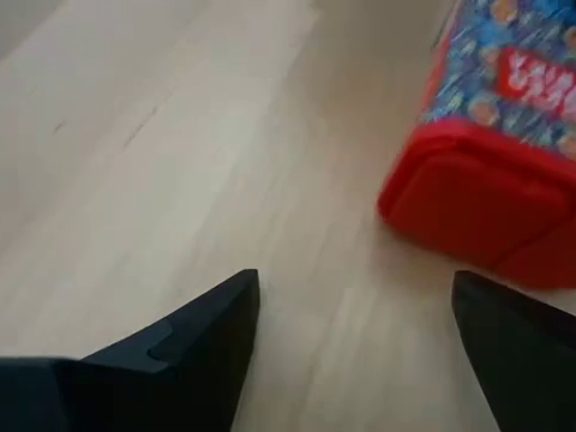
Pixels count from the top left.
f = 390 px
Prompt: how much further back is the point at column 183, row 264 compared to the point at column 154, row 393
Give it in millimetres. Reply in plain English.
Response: Depth difference is 62 millimetres.

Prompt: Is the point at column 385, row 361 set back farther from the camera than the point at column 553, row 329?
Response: yes

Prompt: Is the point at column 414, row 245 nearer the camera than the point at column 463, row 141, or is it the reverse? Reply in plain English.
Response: The point at column 463, row 141 is closer.

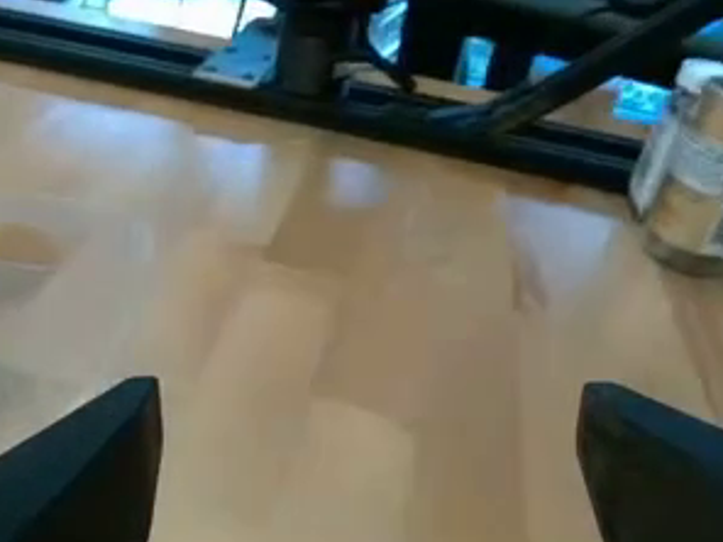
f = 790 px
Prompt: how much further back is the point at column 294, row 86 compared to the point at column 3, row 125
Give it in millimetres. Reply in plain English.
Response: Depth difference is 90 millimetres.

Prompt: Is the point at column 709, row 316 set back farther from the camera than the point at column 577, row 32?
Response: no

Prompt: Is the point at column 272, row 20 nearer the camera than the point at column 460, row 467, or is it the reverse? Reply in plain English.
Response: The point at column 460, row 467 is closer.

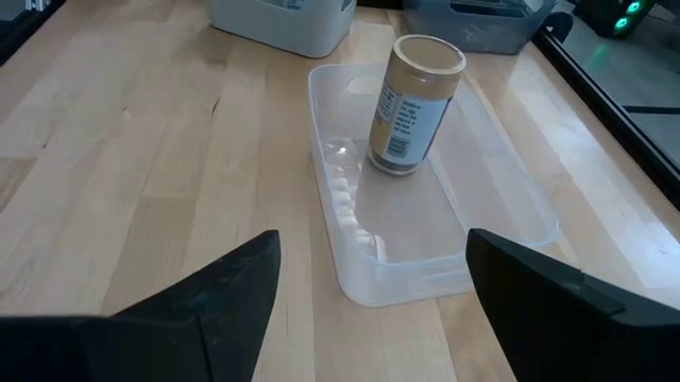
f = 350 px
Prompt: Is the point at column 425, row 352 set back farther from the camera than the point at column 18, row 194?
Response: no

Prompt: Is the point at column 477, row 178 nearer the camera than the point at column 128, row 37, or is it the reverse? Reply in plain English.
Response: The point at column 477, row 178 is closer.

